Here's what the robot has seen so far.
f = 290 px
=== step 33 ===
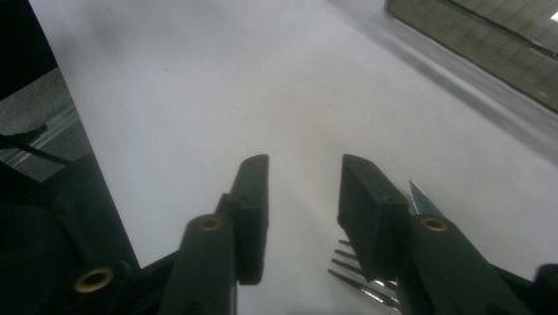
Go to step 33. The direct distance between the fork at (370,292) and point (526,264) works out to 7 cm.
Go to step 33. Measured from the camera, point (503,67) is 16 cm away.
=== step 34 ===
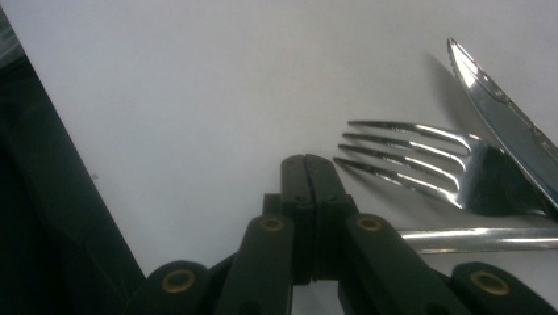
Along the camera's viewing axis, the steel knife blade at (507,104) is 10 cm out.
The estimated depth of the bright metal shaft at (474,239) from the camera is 8 cm.
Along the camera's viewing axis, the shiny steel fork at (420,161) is 10 cm out.
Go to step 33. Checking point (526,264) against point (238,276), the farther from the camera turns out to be point (526,264).
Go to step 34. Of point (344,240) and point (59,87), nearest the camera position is point (344,240).
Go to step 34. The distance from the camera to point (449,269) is 8 cm.
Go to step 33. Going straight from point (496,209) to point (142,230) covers 20 cm.
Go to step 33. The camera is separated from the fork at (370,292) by 14 cm.
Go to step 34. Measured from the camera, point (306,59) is 13 cm away.
